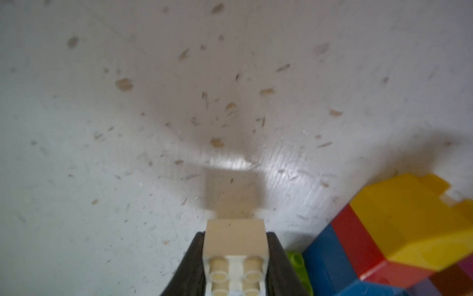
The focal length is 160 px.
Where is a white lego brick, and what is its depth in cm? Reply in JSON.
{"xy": [235, 253], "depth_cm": 7.5}
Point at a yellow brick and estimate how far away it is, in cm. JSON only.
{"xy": [421, 233], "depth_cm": 7.1}
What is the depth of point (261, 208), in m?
0.104
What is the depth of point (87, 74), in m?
0.066
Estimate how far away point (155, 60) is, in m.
0.064
